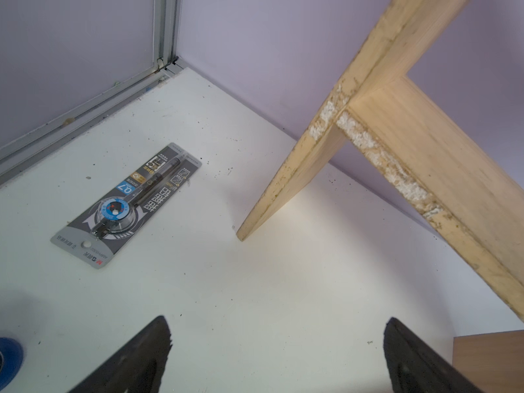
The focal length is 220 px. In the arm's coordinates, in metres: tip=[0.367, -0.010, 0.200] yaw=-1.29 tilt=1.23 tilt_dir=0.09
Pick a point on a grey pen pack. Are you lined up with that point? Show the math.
Grey pen pack: at (97, 233)
Where the gripper would land, going straight down: (191, 372)
Error right in the picture ≈ -0.127 m
Error up in the picture ≈ 0.107 m
Picture right, in the arm's axes = (cos(yaw), sin(yaw)) = (cos(-1.29), sin(-1.29)) = (0.277, -0.961)
Picture up, in the arm's axes = (-sin(yaw), cos(yaw)) = (0.961, 0.277)
Move = error right × picture right + error up × picture up = -0.127 × (0.277, -0.961) + 0.107 × (0.961, 0.277) = (0.068, 0.152) m
Goal = tip + move = (0.367, -0.010) + (0.068, 0.152) = (0.435, 0.142) m
Length of the move = √(0.068² + 0.152²) = 0.167 m
Lined up (within 0.02 m)? 0.167 ≥ 0.02, so no
